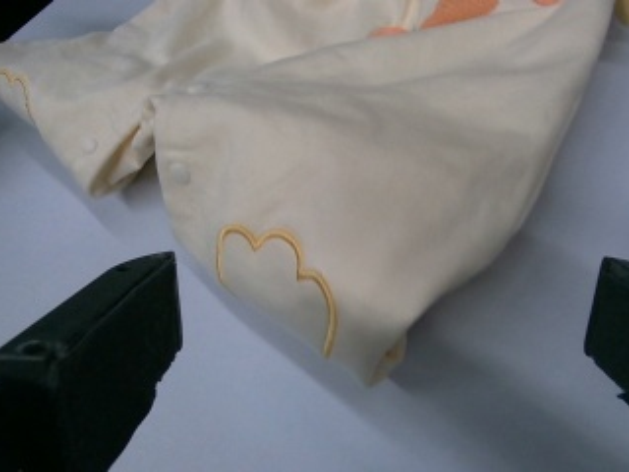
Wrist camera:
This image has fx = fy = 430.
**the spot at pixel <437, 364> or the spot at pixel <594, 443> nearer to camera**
the spot at pixel <594, 443>

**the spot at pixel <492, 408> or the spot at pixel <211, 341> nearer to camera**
the spot at pixel <492, 408>

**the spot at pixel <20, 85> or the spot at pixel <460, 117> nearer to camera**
the spot at pixel <460, 117>

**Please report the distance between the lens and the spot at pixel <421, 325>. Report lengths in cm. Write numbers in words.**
sixteen centimetres

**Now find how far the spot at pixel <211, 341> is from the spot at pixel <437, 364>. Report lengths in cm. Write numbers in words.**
ten centimetres

